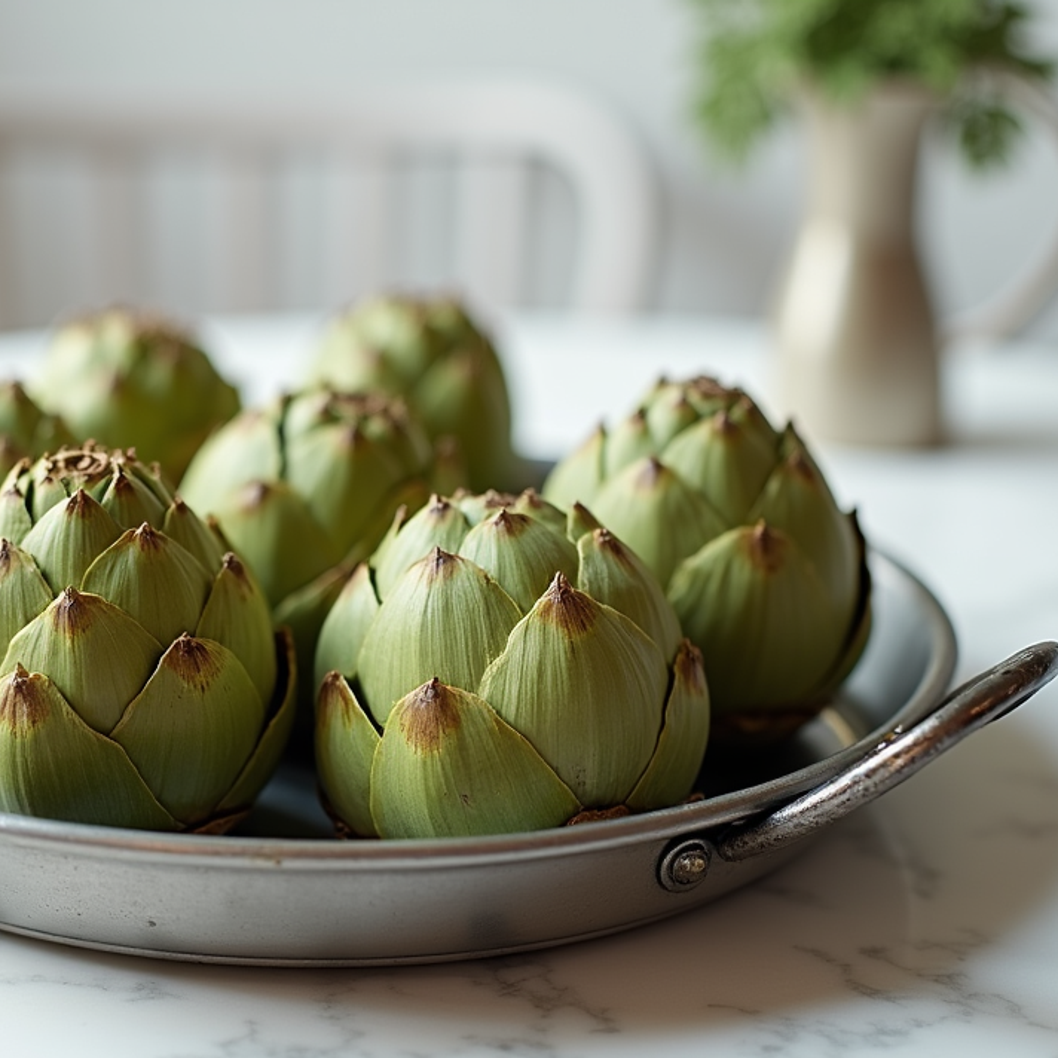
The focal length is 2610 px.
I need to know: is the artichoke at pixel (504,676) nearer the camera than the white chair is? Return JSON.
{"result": true}
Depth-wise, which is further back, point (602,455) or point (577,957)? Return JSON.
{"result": "point (602,455)"}
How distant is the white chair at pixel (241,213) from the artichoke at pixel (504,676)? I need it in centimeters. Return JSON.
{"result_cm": 118}
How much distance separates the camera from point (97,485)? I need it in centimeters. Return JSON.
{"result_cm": 61}
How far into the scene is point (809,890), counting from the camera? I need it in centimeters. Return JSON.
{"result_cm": 63}
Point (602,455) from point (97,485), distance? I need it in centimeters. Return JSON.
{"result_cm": 16}
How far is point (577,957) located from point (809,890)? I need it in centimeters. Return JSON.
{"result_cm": 7}
